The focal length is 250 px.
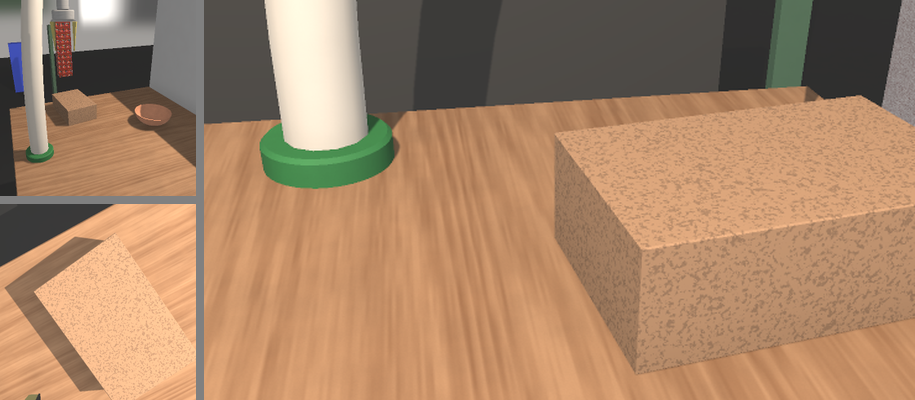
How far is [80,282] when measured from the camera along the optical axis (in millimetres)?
319

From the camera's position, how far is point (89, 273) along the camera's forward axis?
318 millimetres

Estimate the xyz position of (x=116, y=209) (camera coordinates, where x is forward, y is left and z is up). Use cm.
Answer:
(38.1, -2.7, 14.1)

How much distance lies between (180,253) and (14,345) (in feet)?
0.98

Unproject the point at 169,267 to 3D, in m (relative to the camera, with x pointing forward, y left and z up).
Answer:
(0.391, -0.110, 0.054)

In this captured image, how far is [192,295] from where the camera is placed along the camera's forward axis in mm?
397

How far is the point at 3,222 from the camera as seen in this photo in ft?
3.60

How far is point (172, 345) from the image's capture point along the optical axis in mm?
331

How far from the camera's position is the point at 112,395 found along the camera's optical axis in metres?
0.33

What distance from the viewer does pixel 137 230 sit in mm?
385

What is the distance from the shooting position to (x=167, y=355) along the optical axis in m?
0.33

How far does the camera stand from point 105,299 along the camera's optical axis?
32.2 cm

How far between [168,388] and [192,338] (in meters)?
0.09

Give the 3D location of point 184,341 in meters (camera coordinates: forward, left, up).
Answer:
(0.331, -0.113, -0.052)
